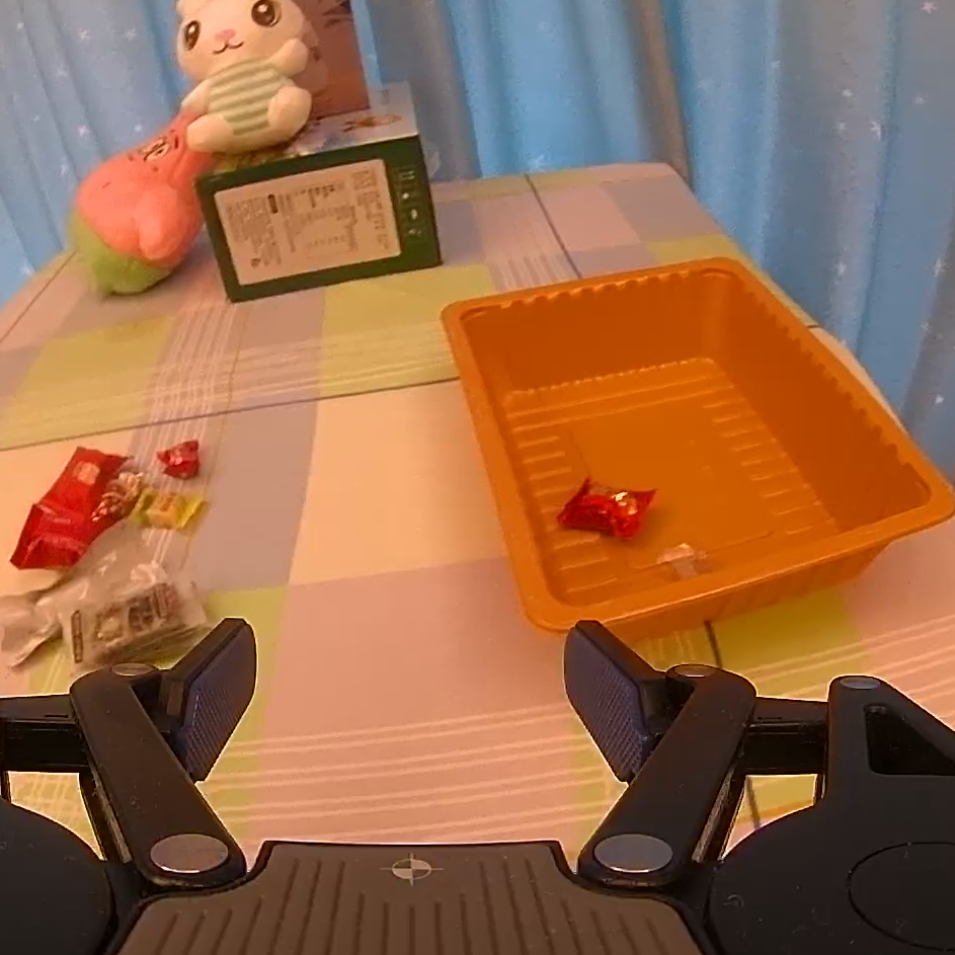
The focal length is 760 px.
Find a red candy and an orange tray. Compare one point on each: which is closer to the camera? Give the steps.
Red candy: pixel (601, 509), depth: about 39.4 cm
Orange tray: pixel (679, 381), depth: about 49.1 cm
Compare the depths: 39.4 < 49.1
Closer to the camera: red candy
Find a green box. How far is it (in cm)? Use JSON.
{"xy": [330, 208], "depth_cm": 63.5}
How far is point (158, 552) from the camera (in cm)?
45.1
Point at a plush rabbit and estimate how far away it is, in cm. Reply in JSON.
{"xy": [240, 48], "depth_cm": 58.2}
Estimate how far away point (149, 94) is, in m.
0.95
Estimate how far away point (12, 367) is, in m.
0.68
